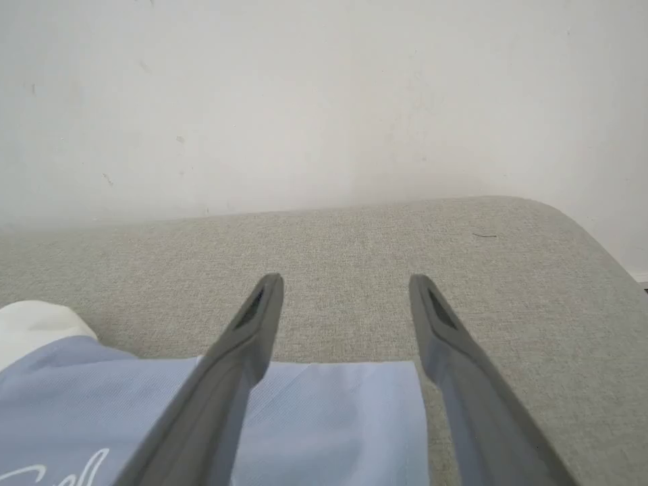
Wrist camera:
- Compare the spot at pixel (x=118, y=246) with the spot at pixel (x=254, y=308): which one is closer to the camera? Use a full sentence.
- Between the spot at pixel (x=118, y=246) and the spot at pixel (x=254, y=308), the one closer to the camera is the spot at pixel (x=254, y=308).
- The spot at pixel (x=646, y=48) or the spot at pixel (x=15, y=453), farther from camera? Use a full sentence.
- Between the spot at pixel (x=15, y=453) and the spot at pixel (x=646, y=48), the one that lies farther from the camera is the spot at pixel (x=646, y=48).
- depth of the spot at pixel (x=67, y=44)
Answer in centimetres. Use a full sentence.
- The camera depth at the spot at pixel (x=67, y=44) is 36.6 cm.
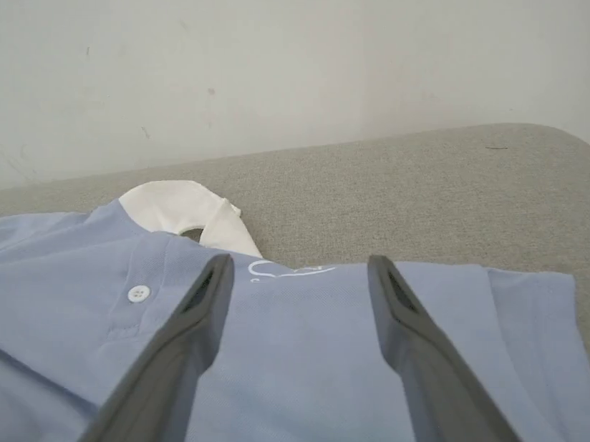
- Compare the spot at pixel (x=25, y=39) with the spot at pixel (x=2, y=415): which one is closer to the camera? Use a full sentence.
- Between the spot at pixel (x=25, y=39) and the spot at pixel (x=2, y=415), the one closer to the camera is the spot at pixel (x=2, y=415).
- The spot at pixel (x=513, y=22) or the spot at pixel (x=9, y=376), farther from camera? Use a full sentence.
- Between the spot at pixel (x=9, y=376) and the spot at pixel (x=513, y=22), the one that lies farther from the camera is the spot at pixel (x=513, y=22).
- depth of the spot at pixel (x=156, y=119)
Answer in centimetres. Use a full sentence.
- The camera depth at the spot at pixel (x=156, y=119) is 54.3 cm.
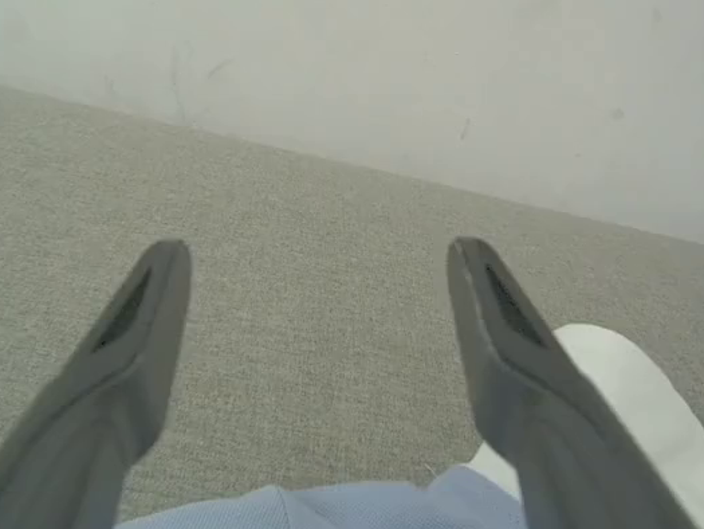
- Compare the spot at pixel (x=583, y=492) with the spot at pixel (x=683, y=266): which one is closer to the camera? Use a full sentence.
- Between the spot at pixel (x=583, y=492) and the spot at pixel (x=683, y=266), the one closer to the camera is the spot at pixel (x=583, y=492).
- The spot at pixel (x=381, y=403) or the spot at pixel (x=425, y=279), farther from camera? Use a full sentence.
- Between the spot at pixel (x=425, y=279) and the spot at pixel (x=381, y=403), the one that lies farther from the camera is the spot at pixel (x=425, y=279).
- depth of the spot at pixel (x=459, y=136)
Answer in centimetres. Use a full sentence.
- The camera depth at the spot at pixel (x=459, y=136) is 59.4 cm.
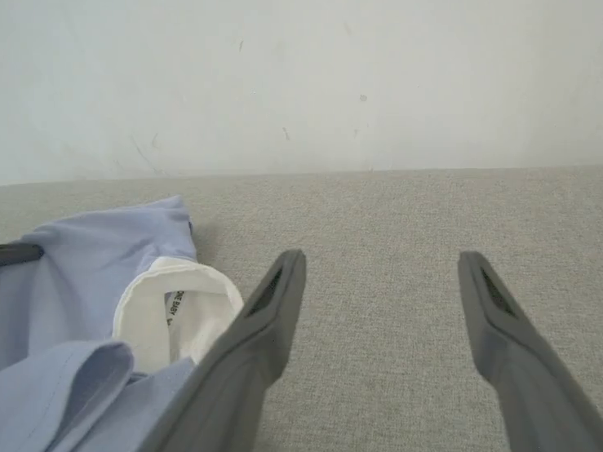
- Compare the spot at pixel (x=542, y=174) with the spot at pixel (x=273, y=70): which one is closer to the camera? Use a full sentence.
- Between the spot at pixel (x=542, y=174) and the spot at pixel (x=273, y=70), the one closer to the camera is the spot at pixel (x=542, y=174).
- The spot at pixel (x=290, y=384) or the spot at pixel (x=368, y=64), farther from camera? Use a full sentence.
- Between the spot at pixel (x=368, y=64) and the spot at pixel (x=290, y=384), the one that lies farther from the camera is the spot at pixel (x=368, y=64).
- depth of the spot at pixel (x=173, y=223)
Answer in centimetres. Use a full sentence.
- The camera depth at the spot at pixel (x=173, y=223) is 35.0 cm.
